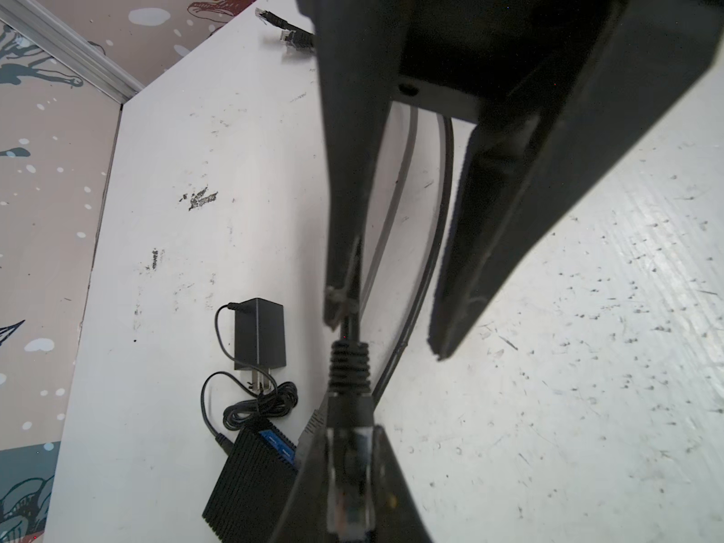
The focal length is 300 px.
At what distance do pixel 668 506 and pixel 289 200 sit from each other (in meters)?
0.308

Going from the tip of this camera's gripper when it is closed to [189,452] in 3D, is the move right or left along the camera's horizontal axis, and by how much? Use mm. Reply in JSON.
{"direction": "left", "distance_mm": 149}

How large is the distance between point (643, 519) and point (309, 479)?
0.573ft

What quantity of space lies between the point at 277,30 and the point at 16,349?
50.5 centimetres

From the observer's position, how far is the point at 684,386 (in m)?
0.157

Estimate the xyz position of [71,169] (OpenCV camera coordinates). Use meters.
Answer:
(-0.473, -0.155, 0.468)

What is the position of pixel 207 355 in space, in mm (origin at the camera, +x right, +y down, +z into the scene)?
(-150, 75, 289)

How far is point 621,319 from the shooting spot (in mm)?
173

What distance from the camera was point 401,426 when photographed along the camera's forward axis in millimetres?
203

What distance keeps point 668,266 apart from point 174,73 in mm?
636

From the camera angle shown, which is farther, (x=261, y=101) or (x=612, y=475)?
(x=261, y=101)

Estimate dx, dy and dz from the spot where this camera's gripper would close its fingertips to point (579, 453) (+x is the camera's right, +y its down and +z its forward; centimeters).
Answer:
(11.7, 3.9, 7.1)

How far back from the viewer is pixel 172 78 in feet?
1.551

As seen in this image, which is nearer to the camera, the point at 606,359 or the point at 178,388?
the point at 606,359

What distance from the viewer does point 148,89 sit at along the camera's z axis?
502mm

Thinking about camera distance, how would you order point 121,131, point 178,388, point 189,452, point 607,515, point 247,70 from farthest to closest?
1. point 121,131
2. point 247,70
3. point 178,388
4. point 189,452
5. point 607,515

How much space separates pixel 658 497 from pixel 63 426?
0.584m

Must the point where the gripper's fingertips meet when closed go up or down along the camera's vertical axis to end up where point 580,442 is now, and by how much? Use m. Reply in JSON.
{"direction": "down", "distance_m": 0.034}

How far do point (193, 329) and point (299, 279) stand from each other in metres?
0.133

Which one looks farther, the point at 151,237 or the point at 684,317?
the point at 151,237

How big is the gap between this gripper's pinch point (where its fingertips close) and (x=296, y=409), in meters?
0.158

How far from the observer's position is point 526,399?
18.0 cm

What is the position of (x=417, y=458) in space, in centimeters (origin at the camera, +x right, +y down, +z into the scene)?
(3.4, 10.8, 19.4)

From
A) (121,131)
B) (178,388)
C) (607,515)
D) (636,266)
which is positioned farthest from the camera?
(121,131)

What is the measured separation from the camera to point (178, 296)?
32.9cm

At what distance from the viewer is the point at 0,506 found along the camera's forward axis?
32.4cm

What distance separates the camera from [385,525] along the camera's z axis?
6.2 cm
